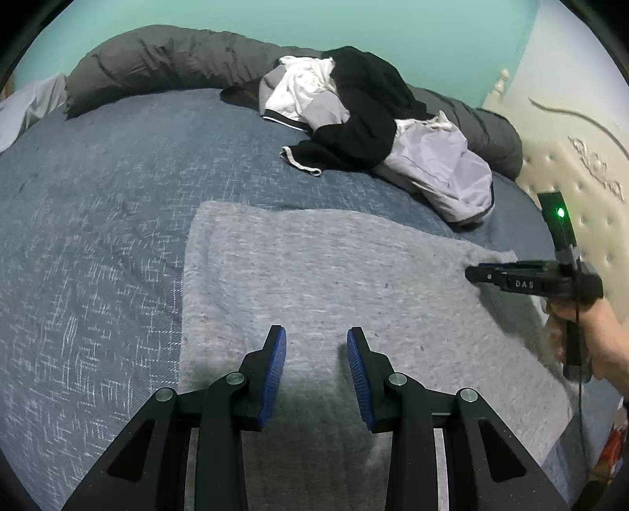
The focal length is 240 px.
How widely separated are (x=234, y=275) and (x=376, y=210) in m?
0.202

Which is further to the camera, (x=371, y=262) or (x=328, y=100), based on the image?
(x=328, y=100)

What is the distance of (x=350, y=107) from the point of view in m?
0.375

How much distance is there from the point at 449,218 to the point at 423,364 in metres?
0.252

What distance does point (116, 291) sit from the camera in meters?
0.130

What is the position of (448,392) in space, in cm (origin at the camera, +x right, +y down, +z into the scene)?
(10.3, 9.6, 14.7)

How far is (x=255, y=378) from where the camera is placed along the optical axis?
0.080m

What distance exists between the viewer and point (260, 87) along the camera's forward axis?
0.431 m

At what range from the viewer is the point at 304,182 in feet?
0.929

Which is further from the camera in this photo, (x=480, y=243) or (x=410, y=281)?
(x=480, y=243)

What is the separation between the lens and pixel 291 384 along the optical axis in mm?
123

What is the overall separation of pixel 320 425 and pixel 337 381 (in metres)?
0.029

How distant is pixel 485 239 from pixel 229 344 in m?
0.432

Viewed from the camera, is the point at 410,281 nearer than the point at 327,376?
No

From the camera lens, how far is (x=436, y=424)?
0.063 metres

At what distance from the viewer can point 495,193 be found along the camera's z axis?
1.978 feet

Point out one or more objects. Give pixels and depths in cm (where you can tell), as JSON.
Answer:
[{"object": "cream tufted headboard", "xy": [582, 189]}, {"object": "flat grey garment", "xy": [315, 275], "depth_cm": 17.6}, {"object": "blue bedspread", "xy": [98, 197]}, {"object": "rolled dark grey duvet", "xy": [165, 59]}]

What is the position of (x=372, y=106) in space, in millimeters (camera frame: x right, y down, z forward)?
(113, -311, 382)
